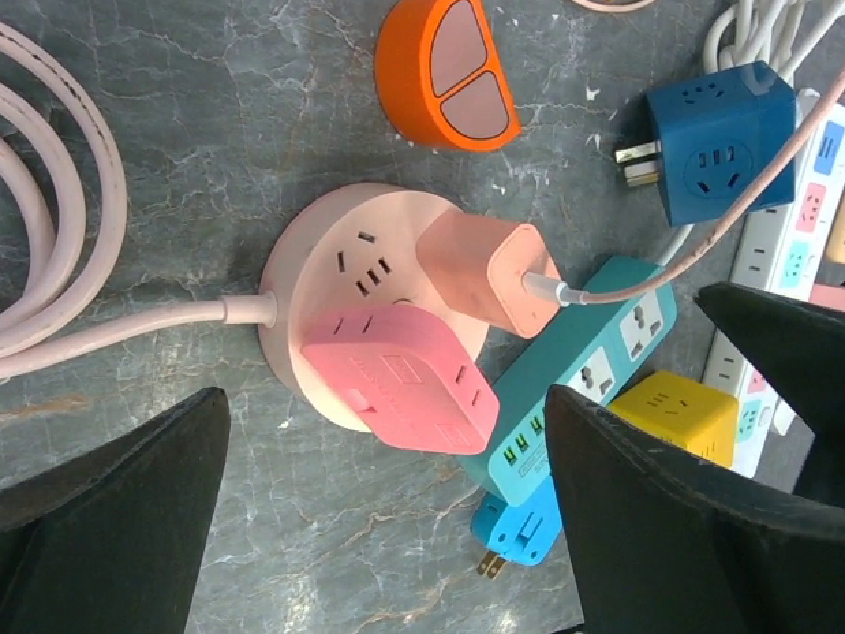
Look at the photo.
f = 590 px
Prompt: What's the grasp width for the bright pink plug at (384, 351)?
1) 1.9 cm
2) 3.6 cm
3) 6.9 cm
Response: 3) 6.9 cm

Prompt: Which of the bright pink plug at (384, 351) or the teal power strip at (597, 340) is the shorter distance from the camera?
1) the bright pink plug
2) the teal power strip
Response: 1) the bright pink plug

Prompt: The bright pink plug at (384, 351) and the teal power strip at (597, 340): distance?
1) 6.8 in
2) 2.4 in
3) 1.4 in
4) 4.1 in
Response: 1) 6.8 in

